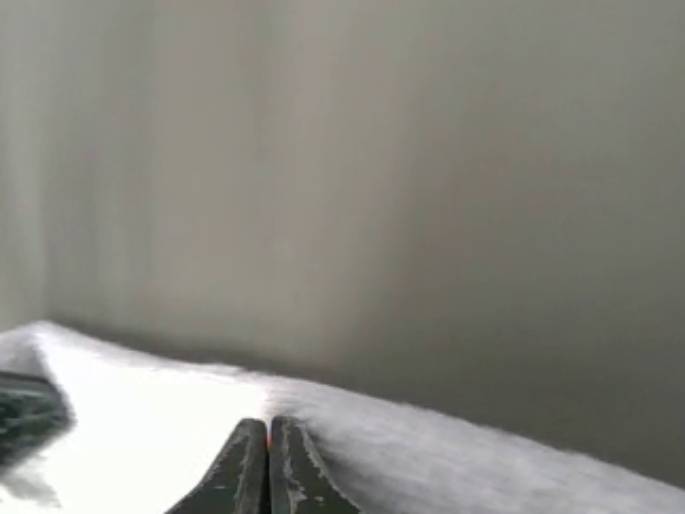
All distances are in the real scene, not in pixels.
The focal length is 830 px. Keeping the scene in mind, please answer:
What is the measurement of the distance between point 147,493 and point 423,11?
129 mm

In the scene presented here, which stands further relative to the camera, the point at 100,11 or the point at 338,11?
the point at 100,11

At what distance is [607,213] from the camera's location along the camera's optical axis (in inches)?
4.29

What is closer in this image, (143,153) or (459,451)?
(459,451)

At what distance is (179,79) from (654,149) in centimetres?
9.8

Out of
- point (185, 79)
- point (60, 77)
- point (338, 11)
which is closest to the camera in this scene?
point (338, 11)

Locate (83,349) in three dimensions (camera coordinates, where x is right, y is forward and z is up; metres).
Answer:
(-0.064, 0.201, -0.023)

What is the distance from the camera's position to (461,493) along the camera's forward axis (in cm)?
12.4

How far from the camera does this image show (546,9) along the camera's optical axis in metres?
0.112

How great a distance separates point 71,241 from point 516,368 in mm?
130

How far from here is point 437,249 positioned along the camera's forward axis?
0.128m

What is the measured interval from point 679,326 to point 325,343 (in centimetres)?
6.3

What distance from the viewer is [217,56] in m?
0.158

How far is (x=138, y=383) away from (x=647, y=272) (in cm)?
11.8

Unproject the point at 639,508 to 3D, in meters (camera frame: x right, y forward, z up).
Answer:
(0.038, 0.107, -0.032)

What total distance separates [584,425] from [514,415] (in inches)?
0.44

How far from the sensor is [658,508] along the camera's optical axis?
0.105 metres

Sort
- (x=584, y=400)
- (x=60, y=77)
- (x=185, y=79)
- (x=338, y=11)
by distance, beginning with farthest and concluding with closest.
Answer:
(x=60, y=77) > (x=185, y=79) > (x=338, y=11) > (x=584, y=400)

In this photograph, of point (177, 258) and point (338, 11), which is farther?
point (177, 258)

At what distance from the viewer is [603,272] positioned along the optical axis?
11.0 centimetres

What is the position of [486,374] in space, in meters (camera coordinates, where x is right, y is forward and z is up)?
(0.021, 0.124, -0.018)

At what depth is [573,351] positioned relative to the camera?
11.4cm

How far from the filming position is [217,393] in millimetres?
164
